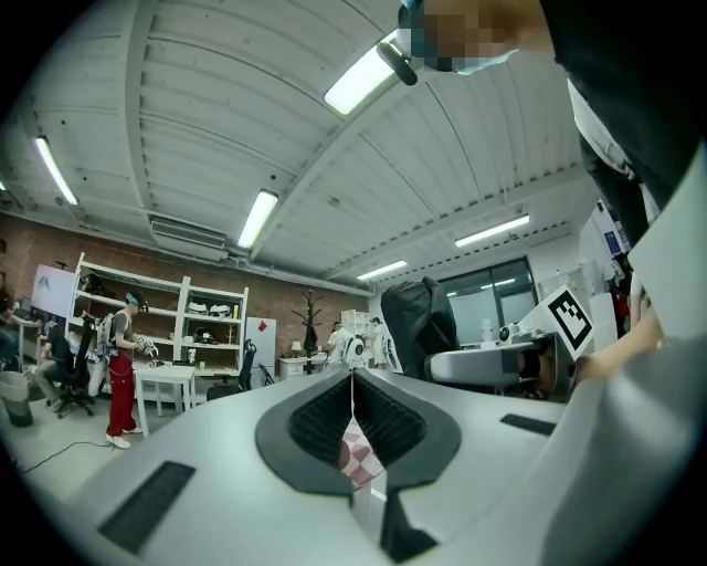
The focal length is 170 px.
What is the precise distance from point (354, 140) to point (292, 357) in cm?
404.0

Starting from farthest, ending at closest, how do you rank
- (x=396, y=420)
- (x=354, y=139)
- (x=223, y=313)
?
(x=223, y=313)
(x=354, y=139)
(x=396, y=420)

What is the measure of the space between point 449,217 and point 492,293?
254.4 centimetres

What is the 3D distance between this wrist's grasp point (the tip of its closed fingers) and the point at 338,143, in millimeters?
1624

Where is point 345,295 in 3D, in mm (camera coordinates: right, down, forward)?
(-227, 322, 5138)

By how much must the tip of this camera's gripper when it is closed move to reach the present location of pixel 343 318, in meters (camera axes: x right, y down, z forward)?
(-0.280, 0.904, 4.581)

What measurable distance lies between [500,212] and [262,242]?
4100mm

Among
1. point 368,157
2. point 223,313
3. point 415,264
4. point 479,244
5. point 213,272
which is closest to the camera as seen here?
point 368,157

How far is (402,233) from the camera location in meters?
2.903

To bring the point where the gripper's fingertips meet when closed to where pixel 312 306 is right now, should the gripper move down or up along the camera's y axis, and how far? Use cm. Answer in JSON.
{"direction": "down", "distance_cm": 19.7}

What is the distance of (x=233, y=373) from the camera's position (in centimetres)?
218.3

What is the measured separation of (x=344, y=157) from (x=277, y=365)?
385.1cm

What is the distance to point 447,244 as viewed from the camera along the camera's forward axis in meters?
3.285

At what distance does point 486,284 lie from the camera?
3554mm

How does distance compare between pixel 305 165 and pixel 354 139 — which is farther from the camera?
pixel 305 165

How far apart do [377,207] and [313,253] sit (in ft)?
5.895

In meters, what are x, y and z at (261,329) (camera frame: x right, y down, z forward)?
(-1.618, 0.793, 2.703)

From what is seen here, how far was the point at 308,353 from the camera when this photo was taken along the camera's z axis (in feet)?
5.716

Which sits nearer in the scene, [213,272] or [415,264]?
[213,272]

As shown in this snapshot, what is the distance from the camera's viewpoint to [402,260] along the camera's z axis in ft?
10.492

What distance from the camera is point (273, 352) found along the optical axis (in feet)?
9.008

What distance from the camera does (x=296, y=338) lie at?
3762 mm

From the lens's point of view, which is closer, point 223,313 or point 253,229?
point 253,229

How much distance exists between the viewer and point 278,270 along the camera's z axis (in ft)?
11.137

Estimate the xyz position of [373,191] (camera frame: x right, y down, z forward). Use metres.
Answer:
(0.275, -1.207, 1.980)

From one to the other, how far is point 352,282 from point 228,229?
3634mm

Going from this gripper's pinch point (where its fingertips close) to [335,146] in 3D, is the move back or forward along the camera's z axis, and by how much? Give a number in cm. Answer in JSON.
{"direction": "forward", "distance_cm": 106.5}
